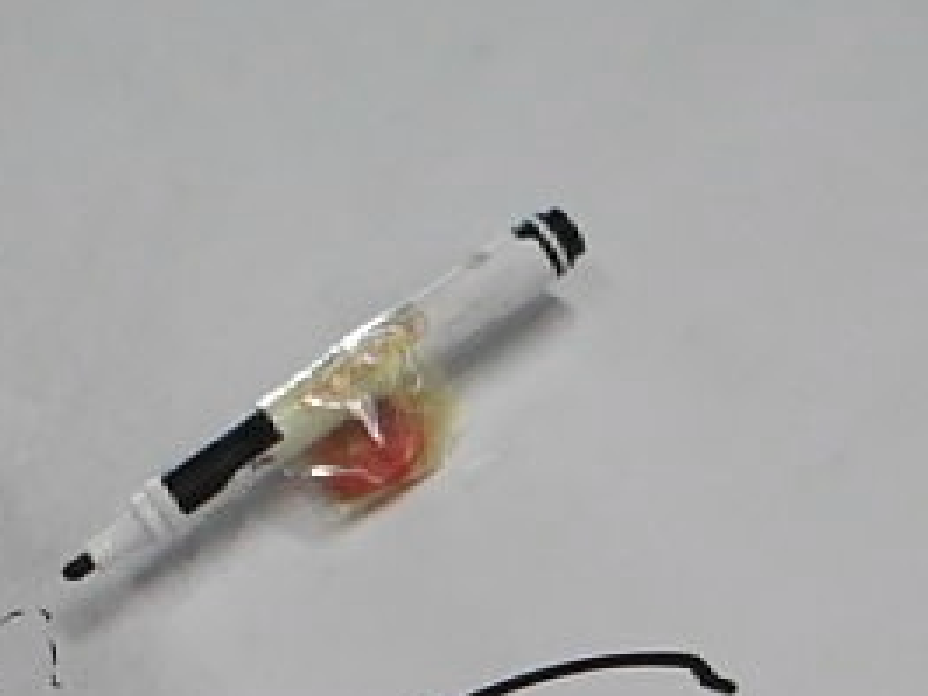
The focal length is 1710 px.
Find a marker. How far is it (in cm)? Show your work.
Location: (509, 274)
Endpoints: (71, 560), (575, 230)
Size in pixels = sqrt((575 - 71)^2 + (560 - 230)^2) = 602 px
Actual size ≈ 14.4 cm
Depth = focal length * actual size / size in pixels = 1710 * 14.4 / 602 = 40.9 cm
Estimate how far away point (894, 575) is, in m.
0.331
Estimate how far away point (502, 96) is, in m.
0.446
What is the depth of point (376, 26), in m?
0.480
